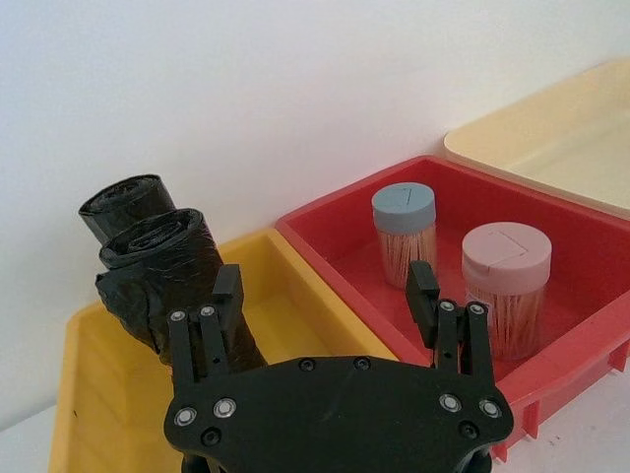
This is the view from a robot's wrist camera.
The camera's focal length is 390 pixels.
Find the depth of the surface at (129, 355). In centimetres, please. About 33.6 cm
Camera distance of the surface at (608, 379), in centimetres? About 25.2 cm
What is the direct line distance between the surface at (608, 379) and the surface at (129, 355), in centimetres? About 36.5 cm
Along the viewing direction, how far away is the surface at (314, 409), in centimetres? About 10.2 cm
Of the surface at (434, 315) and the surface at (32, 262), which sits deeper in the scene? The surface at (32, 262)
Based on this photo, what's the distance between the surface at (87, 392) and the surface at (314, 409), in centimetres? About 22.7 cm
